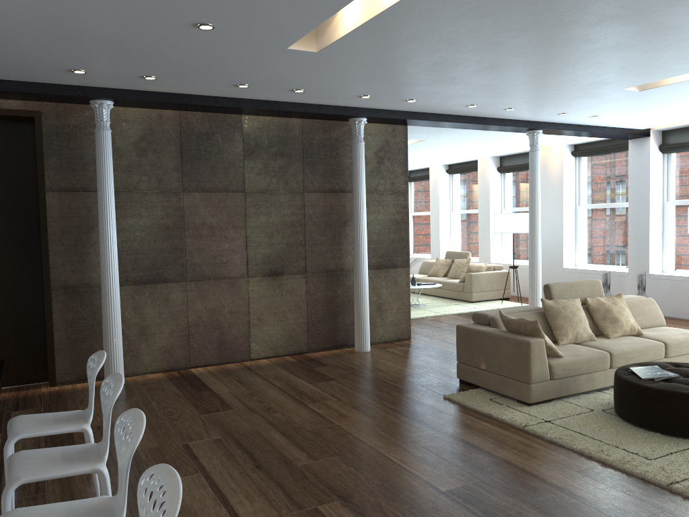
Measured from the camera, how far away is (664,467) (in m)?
3.78

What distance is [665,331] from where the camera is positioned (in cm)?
631

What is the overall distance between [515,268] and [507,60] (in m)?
6.65

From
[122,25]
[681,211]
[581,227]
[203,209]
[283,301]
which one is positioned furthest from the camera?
[581,227]

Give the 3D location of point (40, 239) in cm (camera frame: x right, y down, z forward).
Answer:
(-319, -20, 624)

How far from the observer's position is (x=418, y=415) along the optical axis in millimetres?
4986

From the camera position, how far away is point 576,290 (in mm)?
6269

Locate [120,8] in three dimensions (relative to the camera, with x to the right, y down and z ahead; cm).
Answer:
(-141, -157, 376)

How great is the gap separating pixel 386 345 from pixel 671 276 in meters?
4.95

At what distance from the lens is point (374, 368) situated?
21.7 ft

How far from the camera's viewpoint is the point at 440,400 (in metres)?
5.39

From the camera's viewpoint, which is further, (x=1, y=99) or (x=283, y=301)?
(x=283, y=301)

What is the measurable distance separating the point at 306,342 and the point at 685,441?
4.33 meters

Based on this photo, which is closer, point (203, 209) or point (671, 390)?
point (671, 390)

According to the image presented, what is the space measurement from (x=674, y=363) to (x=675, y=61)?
2685mm

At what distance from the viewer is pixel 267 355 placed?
721 cm

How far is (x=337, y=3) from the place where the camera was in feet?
12.3

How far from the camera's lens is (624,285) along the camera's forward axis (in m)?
10.2

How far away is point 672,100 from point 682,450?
15.7 feet

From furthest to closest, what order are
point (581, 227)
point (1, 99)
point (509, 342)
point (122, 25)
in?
point (581, 227) → point (1, 99) → point (509, 342) → point (122, 25)

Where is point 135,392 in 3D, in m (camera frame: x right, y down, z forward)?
(-2.05, 1.32, 5.86)

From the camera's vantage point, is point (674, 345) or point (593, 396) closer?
point (593, 396)

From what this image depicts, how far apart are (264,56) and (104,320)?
3.14 meters
